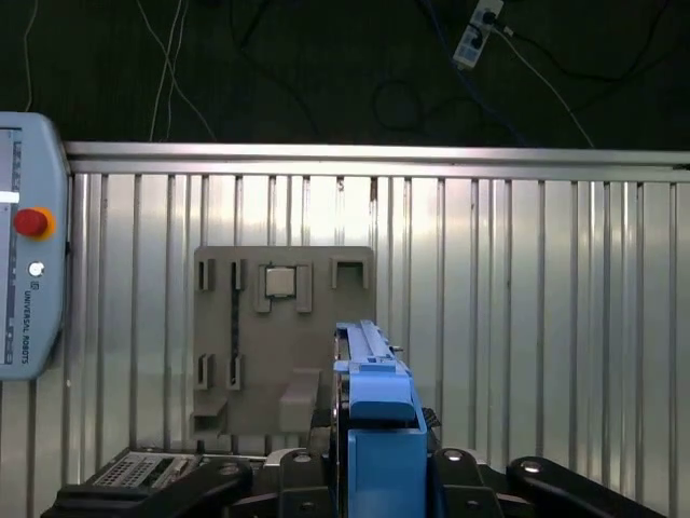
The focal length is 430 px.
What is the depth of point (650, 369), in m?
0.51
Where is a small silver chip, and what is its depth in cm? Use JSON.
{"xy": [280, 283], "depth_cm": 48.6}
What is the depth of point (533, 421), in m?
0.50
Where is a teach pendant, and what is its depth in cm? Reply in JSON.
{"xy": [27, 248], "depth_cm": 46.8}
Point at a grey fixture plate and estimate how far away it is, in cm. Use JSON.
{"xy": [221, 324], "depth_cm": 49.3}
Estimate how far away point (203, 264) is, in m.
0.48
